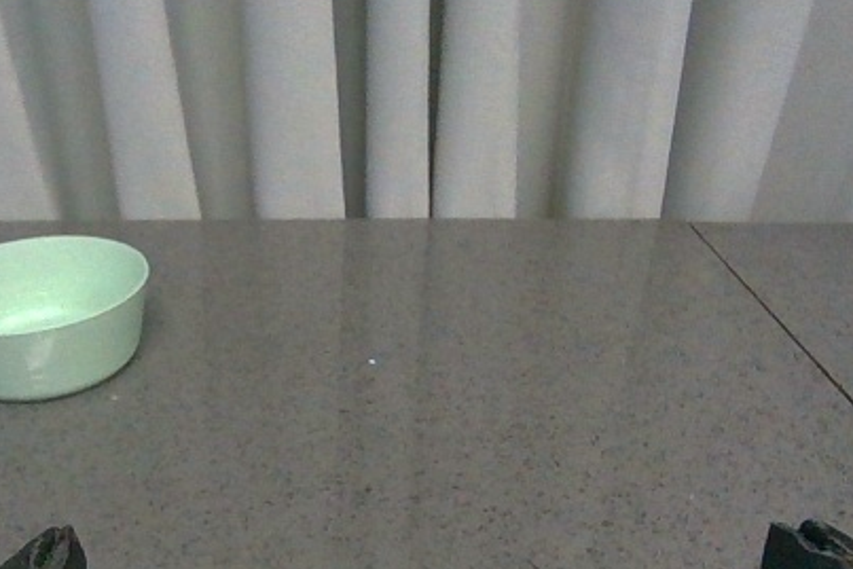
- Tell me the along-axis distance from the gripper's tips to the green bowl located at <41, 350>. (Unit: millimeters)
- ~260 millimeters
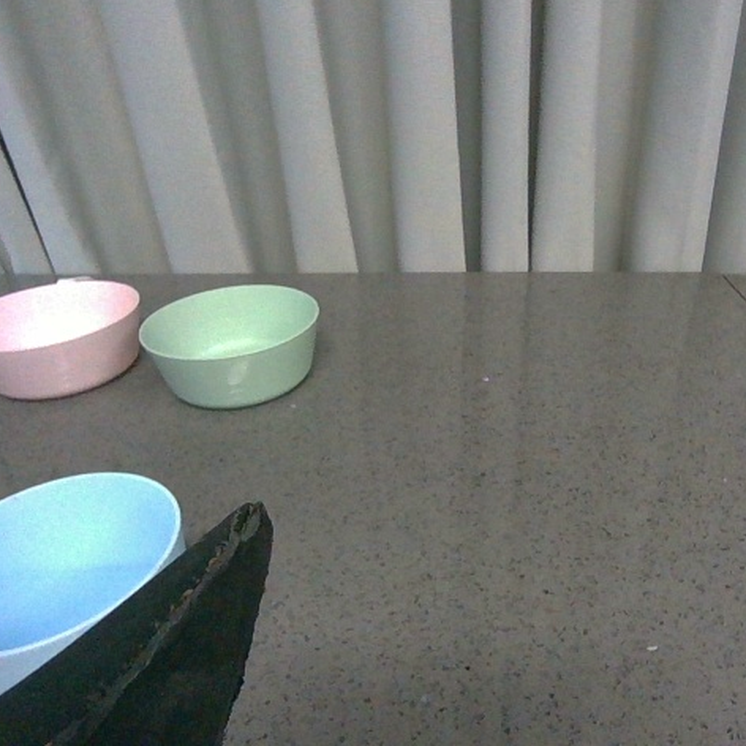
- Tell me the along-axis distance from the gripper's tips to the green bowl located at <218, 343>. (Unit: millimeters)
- ~348 millimeters
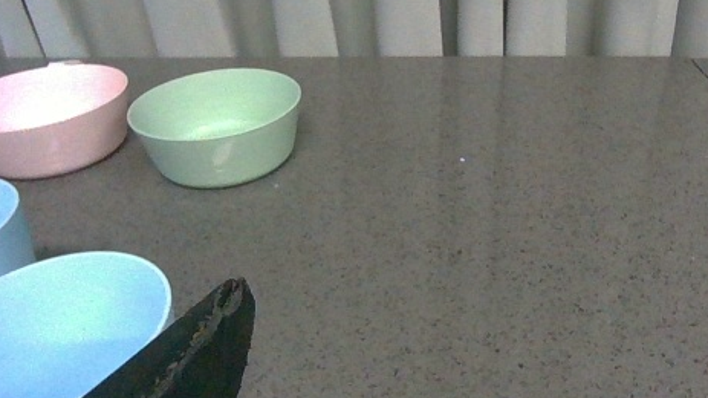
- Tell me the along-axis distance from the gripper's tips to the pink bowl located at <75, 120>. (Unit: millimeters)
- ~290 millimeters
